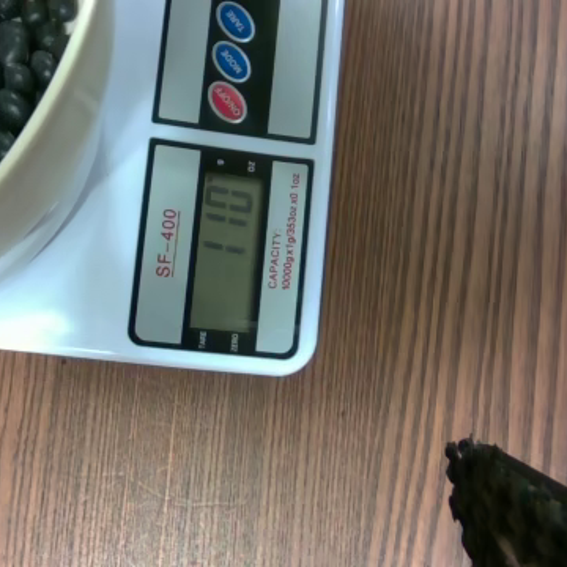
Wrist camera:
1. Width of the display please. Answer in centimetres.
Around 2.0 cm.
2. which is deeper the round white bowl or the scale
The scale.
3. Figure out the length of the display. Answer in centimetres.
Around 5.1 cm.
